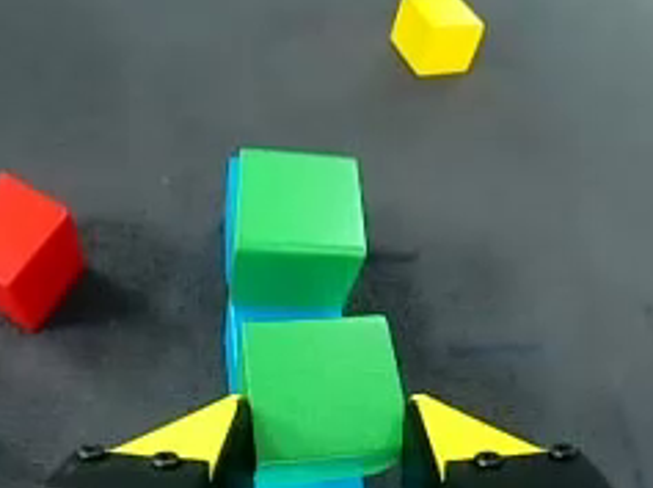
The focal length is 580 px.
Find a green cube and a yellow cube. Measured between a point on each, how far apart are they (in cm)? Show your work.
Green cube: at (320, 379), depth ≈ 10.2 cm
Yellow cube: at (436, 31), depth ≈ 25.7 cm
Offset in the image plane ≈ 11.6 cm
Depth offset = 25.7 − 10.2 = 15.5 cm
Distance = √(offset in the image plane² + depth offset²) = √(11.6² + 15.5²) = 19.4 cm
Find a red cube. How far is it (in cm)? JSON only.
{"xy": [15, 241], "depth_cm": 14.4}
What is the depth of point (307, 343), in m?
0.105
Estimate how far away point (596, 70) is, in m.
0.319
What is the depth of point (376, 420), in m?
0.100
